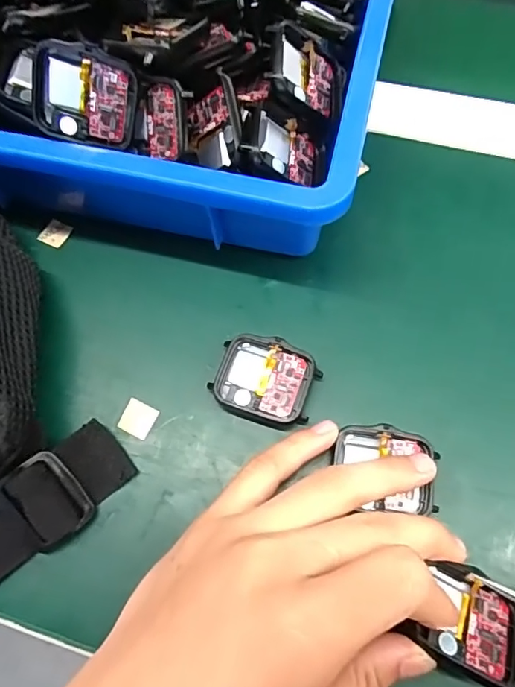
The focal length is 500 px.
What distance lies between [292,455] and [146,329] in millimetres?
105

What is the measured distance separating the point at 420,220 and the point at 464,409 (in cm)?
10.5

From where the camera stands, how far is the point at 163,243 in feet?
0.920

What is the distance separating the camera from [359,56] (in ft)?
0.779

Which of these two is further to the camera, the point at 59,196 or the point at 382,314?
the point at 59,196

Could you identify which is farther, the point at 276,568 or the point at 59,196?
the point at 59,196

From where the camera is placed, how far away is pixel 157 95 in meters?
0.217

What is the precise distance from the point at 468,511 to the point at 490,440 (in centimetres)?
3.4

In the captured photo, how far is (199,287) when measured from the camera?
26.9cm

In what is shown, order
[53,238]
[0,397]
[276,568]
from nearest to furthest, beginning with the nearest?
[276,568] < [0,397] < [53,238]

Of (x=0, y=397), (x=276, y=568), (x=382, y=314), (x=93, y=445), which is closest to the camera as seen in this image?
(x=276, y=568)

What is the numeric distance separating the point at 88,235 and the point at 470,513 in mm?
243

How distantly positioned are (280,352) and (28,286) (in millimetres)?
127

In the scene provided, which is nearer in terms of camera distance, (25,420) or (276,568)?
(276,568)

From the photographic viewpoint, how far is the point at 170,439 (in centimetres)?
23.7

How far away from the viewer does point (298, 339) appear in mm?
252

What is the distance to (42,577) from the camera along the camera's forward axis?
0.217 meters

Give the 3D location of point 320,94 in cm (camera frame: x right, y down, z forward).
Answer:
(3.0, -11.9, 23.8)

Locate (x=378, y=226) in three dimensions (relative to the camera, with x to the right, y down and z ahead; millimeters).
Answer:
(67, -65, 275)

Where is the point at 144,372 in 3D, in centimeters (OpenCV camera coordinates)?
(-5.7, 1.5, 25.2)

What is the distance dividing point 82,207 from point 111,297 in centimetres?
6.1

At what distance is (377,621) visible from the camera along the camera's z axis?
0.153m

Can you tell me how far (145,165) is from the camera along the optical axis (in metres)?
0.209
